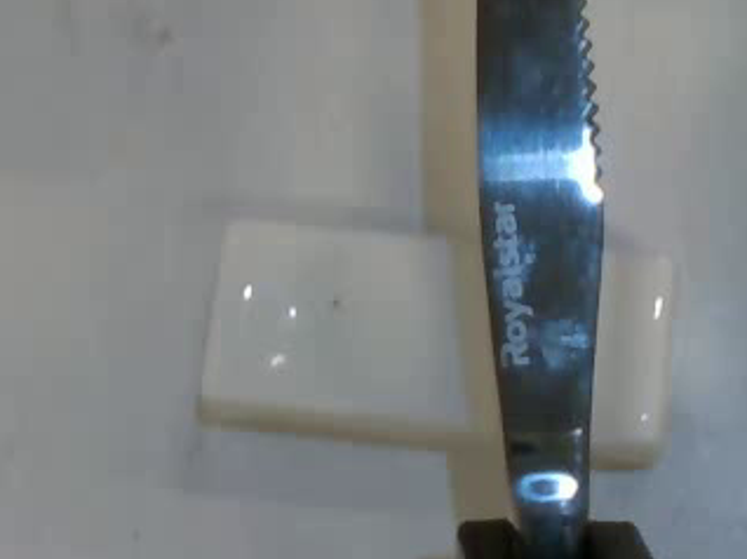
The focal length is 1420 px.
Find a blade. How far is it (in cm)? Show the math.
Position in the image: (539, 167)
Edges: (483, 225), (601, 220)
Size in the image = sqrt((601 - 483)^2 + (225 - 220)^2) = 118 px
Real size ≈ 1.4 cm
Distance = focal length * real size / size in the image = 1420 * 1.4 / 118 = 16.8 cm
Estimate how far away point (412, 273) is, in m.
0.228
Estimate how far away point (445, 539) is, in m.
0.232
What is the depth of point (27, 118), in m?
0.258
